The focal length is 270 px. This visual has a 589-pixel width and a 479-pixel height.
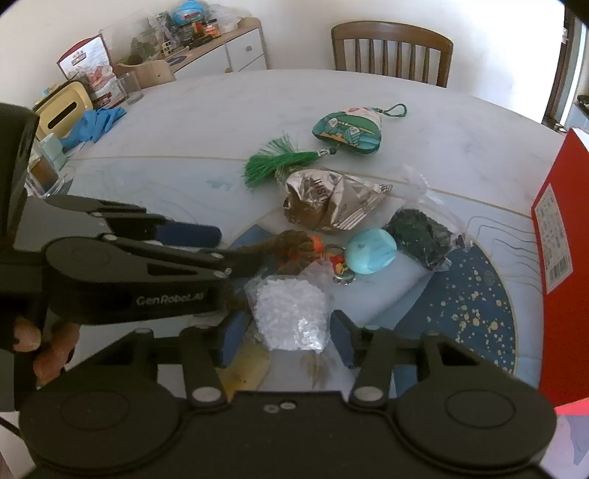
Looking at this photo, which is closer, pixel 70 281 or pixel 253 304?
pixel 70 281

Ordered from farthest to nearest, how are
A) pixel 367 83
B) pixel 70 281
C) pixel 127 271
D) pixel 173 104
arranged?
1. pixel 173 104
2. pixel 367 83
3. pixel 127 271
4. pixel 70 281

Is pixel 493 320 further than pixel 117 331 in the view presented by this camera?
No

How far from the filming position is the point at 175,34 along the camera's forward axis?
0.76 metres

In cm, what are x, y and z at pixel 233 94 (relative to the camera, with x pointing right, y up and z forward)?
(-9.8, 28.2, 42.8)

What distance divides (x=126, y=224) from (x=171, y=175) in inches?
6.62

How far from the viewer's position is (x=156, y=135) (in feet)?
1.28

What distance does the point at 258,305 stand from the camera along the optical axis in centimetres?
16.1

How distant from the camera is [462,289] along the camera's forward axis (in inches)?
7.02

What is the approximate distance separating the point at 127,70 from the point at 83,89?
0.536 ft

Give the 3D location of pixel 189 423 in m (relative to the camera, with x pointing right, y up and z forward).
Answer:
(-0.020, -0.035, 0.046)

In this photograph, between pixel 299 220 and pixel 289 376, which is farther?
pixel 299 220

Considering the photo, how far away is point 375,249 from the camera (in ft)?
0.60

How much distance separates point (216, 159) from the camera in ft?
1.02

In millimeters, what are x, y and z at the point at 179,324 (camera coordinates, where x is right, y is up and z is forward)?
(-84, -56, 196)

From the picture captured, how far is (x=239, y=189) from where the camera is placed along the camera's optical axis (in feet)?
0.89

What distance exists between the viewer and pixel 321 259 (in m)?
0.18

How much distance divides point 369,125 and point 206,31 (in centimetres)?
95.2

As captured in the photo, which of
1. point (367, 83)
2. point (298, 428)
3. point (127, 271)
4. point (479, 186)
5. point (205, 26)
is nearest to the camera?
point (298, 428)

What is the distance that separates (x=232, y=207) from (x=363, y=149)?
139mm

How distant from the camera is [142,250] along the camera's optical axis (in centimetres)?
12.1

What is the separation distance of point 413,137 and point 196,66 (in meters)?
0.70

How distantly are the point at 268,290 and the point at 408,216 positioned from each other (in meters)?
0.11
